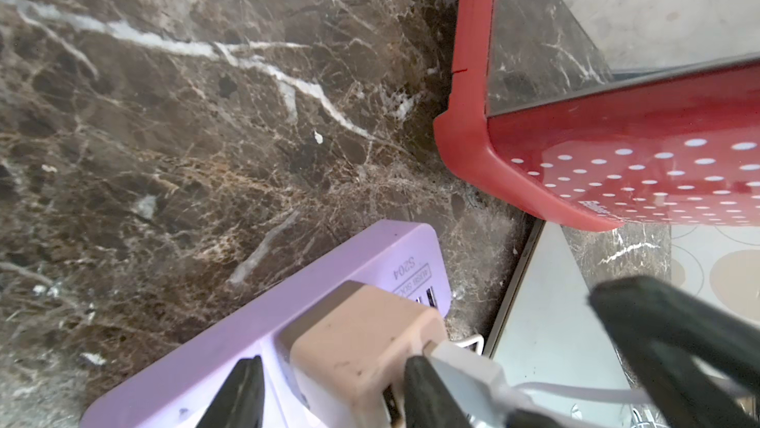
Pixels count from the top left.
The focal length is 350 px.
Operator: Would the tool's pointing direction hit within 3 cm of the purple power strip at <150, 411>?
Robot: no
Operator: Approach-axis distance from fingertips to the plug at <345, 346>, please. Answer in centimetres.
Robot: 0.8 cm
